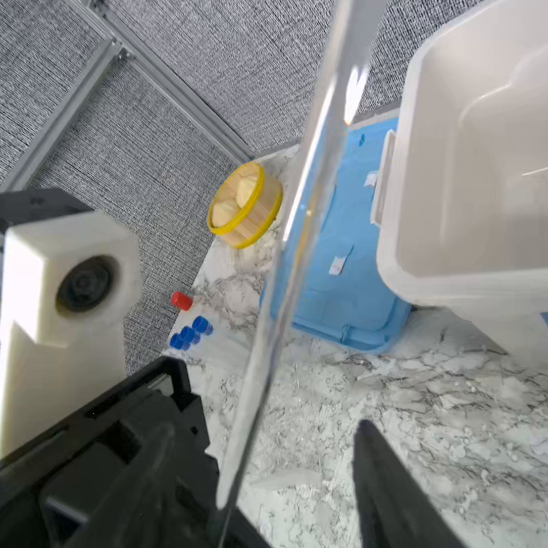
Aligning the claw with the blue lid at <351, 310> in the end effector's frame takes 12 centimeters to the right and 17 centimeters down.
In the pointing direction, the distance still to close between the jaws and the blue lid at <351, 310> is 28 centimeters.
